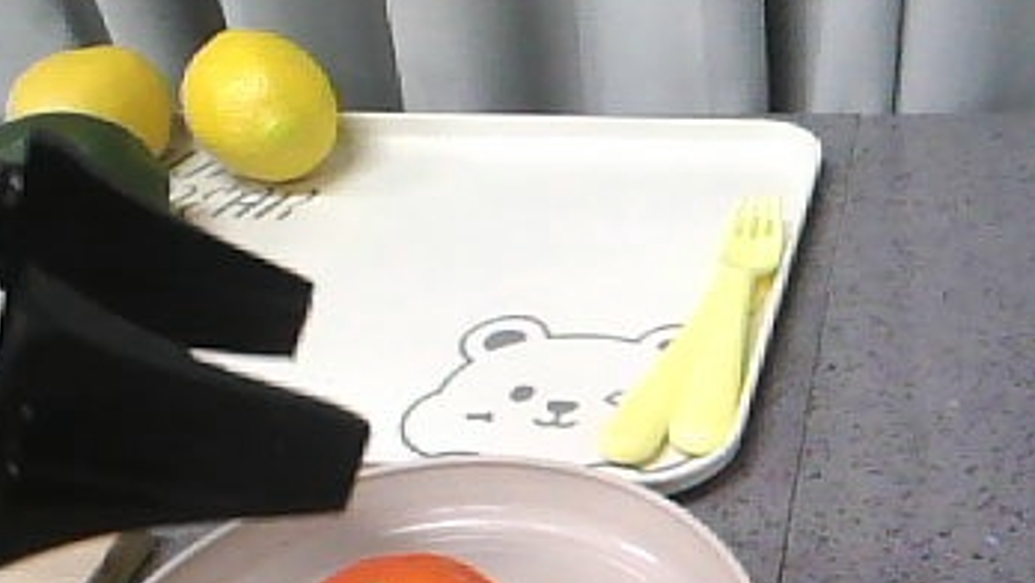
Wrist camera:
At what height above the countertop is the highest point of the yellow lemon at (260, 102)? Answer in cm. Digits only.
7
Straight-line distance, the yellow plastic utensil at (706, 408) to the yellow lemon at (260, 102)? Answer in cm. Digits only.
28
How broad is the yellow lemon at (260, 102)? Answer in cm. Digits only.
7
